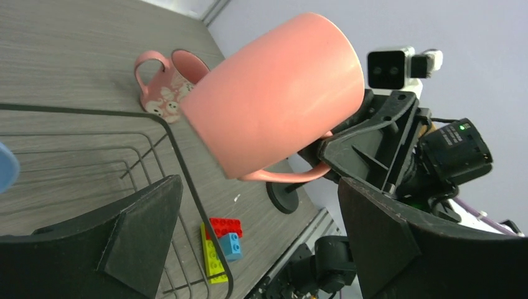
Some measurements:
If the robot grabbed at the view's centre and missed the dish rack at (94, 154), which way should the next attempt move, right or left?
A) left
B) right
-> A
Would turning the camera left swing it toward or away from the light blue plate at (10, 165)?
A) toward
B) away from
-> A
